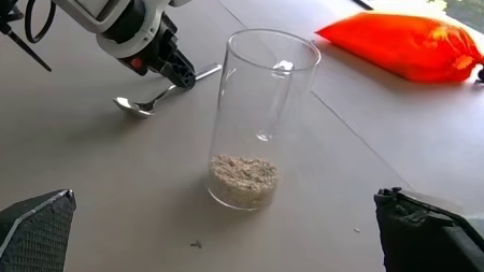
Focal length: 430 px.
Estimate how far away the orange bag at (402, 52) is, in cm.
57.1
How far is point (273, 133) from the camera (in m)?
0.314
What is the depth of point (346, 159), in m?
0.409
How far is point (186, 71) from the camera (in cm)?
45.9
